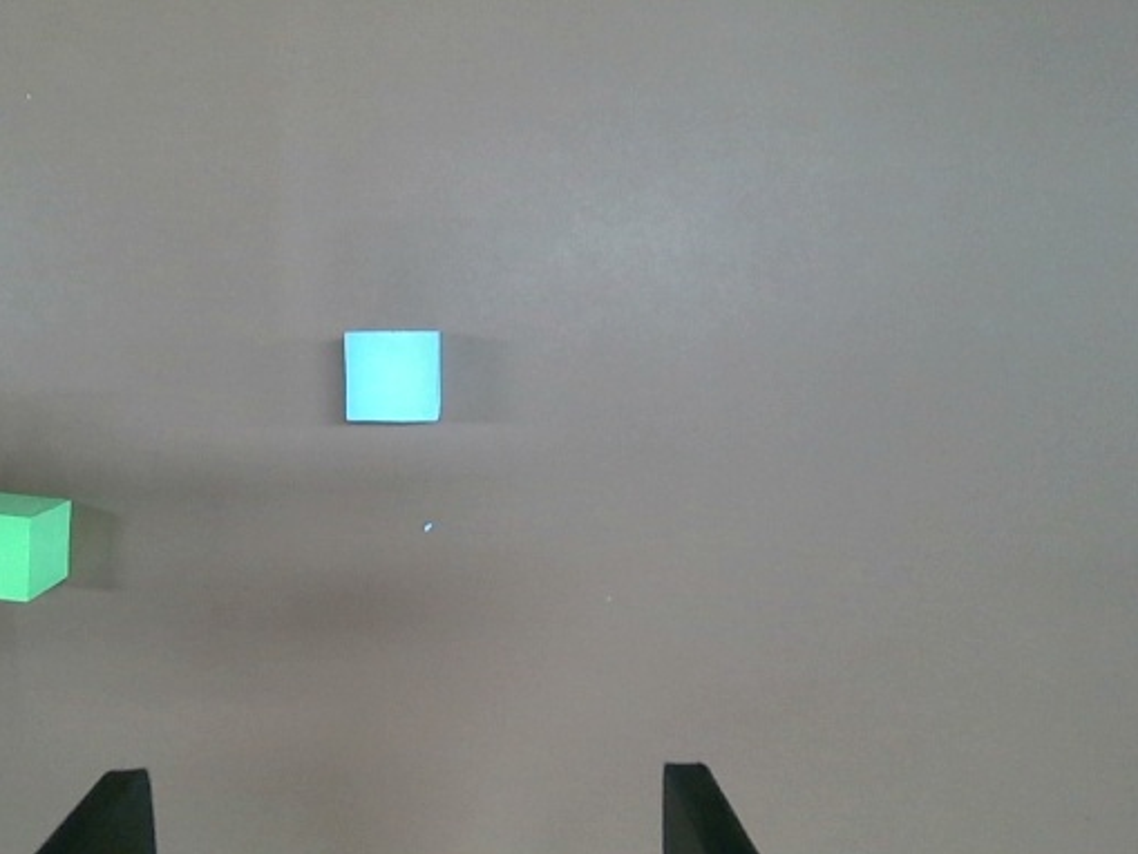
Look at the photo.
I want to know how far the green cube is from the camera. Tell me briefly.
=> About 583 mm.
Not the length, the width: how wide is the blue block at 394,367? Tell me briefly.
=> Something like 62 mm.
distance camera the blue block at 394,367
Answer in a sentence.
=> That's 567 mm.
